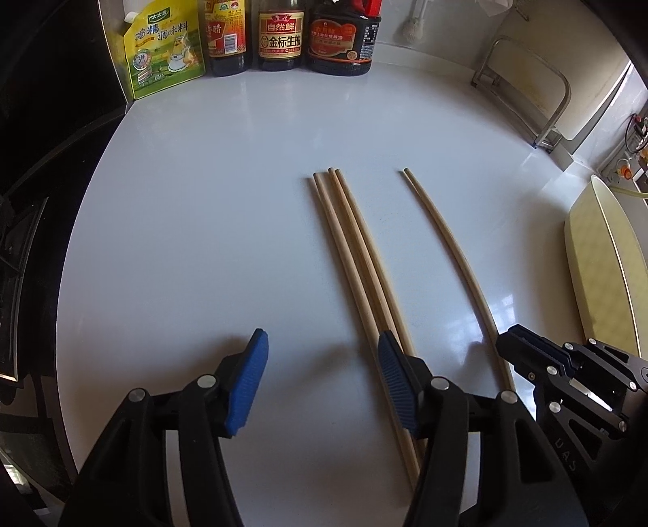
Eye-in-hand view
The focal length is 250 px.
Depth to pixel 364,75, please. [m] About 0.282 m.
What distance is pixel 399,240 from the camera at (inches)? About 6.5 in.
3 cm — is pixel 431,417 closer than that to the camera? Nope.
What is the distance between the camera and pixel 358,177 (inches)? About 7.3 in.
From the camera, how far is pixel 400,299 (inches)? About 5.8 in.
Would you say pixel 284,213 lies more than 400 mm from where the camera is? Nope.
